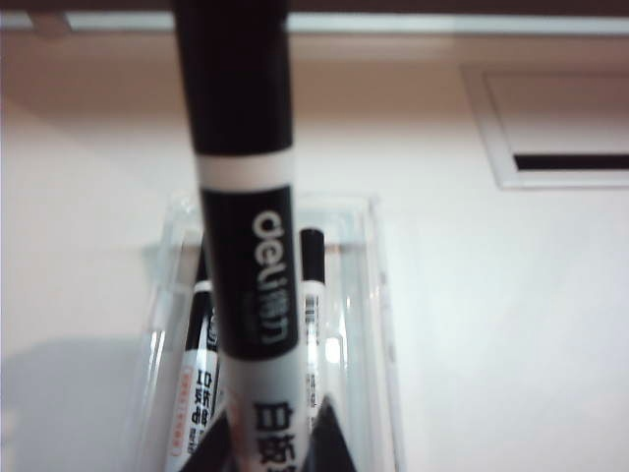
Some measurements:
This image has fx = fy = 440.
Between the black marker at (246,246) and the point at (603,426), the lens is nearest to the black marker at (246,246).
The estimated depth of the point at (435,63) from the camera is 327 mm.
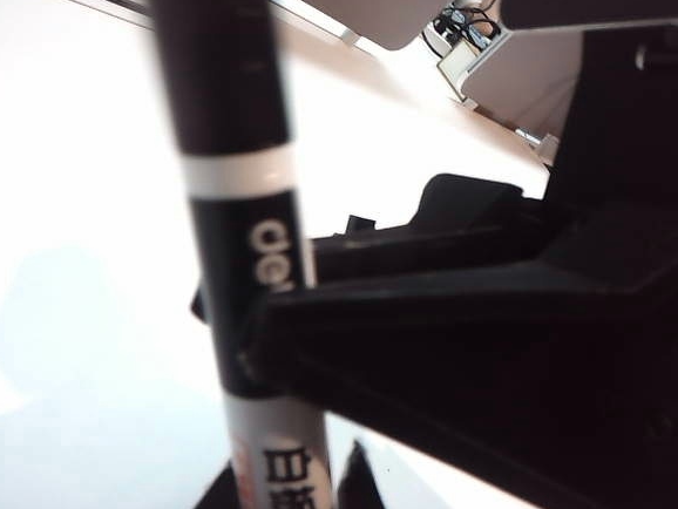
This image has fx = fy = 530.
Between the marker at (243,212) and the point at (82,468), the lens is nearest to the marker at (243,212).
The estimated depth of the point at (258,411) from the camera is 71 mm.
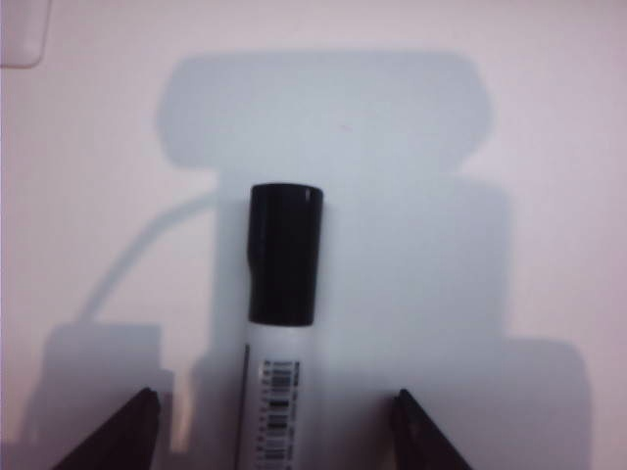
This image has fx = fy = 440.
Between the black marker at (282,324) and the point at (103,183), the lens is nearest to the black marker at (282,324).
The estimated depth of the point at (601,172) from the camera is 109 mm.
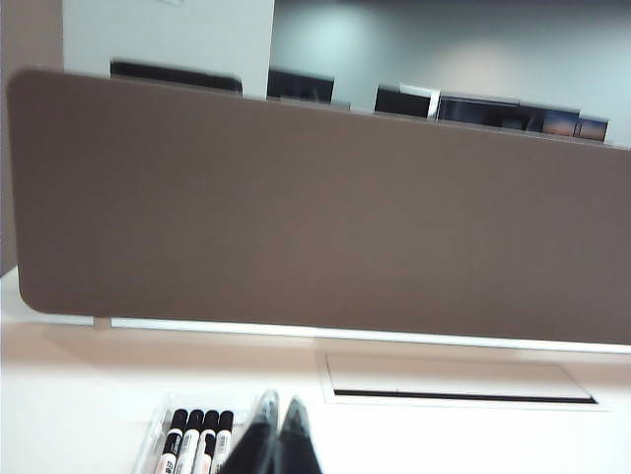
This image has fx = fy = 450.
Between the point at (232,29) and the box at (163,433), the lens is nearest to the box at (163,433).
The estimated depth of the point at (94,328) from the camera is 635 mm.
